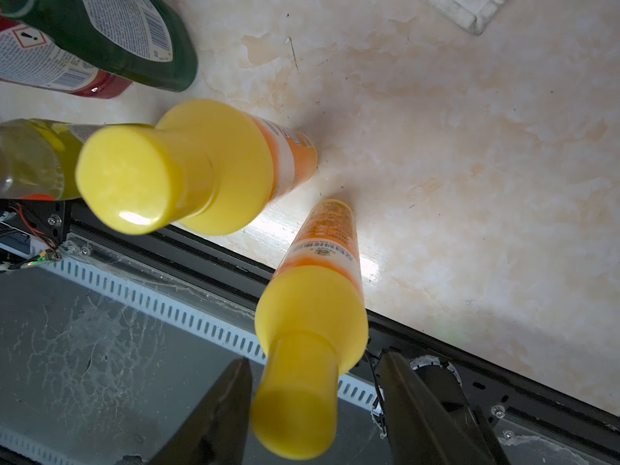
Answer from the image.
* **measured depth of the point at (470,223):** 29.2 centimetres.
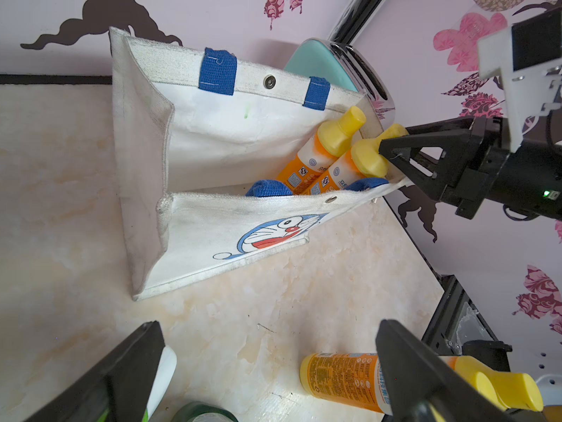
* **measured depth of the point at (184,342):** 31.0 centimetres.
